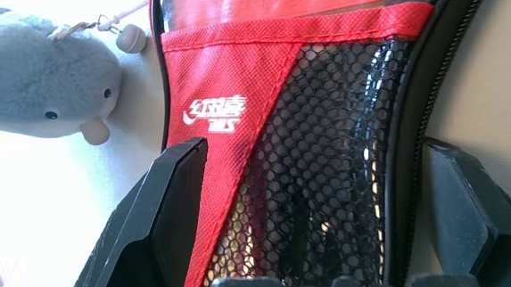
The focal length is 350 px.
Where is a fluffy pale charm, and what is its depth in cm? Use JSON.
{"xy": [53, 79], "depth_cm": 19.0}
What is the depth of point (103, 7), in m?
0.266
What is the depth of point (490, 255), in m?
0.077
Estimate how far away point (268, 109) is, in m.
0.133
